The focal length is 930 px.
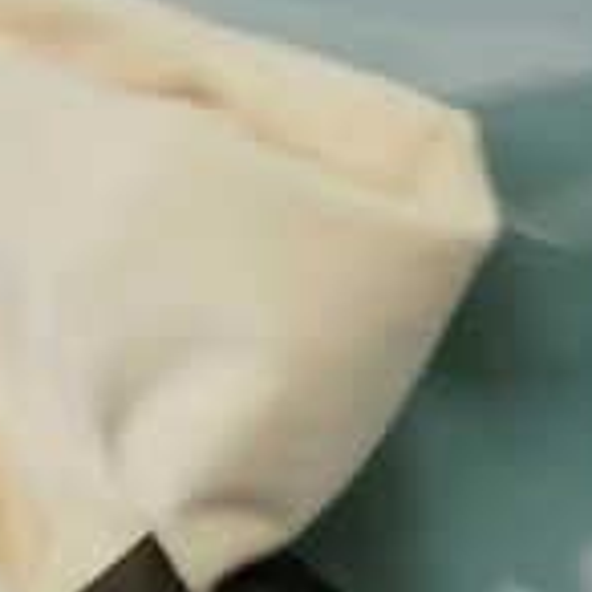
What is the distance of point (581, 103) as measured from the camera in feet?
0.510

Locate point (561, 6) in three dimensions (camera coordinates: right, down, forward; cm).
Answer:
(4.1, -4.5, 15.3)

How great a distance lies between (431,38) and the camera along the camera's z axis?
170 millimetres

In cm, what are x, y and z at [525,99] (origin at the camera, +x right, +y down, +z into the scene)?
(3.7, -3.2, 16.1)

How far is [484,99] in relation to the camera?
0.165m

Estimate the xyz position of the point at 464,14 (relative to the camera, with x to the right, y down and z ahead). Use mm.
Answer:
(28, -47, 165)

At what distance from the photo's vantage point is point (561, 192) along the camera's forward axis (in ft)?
0.530

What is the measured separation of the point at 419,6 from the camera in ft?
0.557

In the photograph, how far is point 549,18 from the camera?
0.509 ft

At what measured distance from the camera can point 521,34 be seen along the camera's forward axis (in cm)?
15.9

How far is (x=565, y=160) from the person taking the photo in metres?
0.160

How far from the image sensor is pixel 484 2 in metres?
0.162
